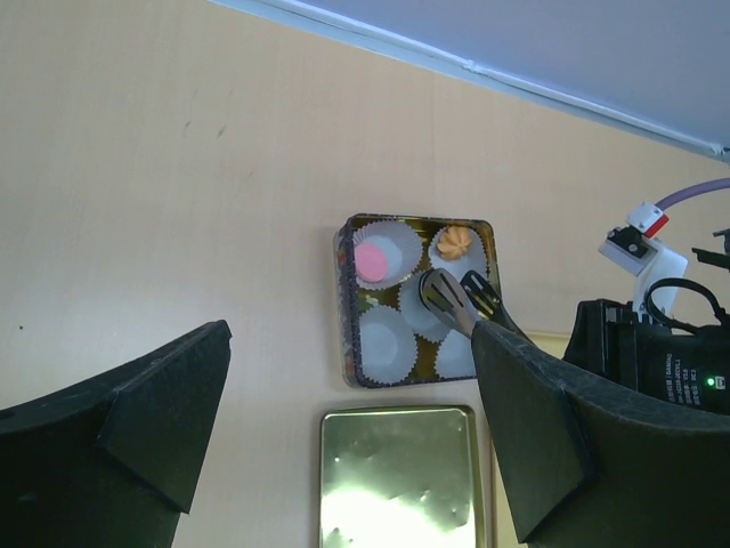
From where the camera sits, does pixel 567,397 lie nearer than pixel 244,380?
yes
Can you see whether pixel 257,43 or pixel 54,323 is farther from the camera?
pixel 257,43
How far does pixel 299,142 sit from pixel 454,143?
8.0 inches
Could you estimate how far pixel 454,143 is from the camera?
22.5 inches
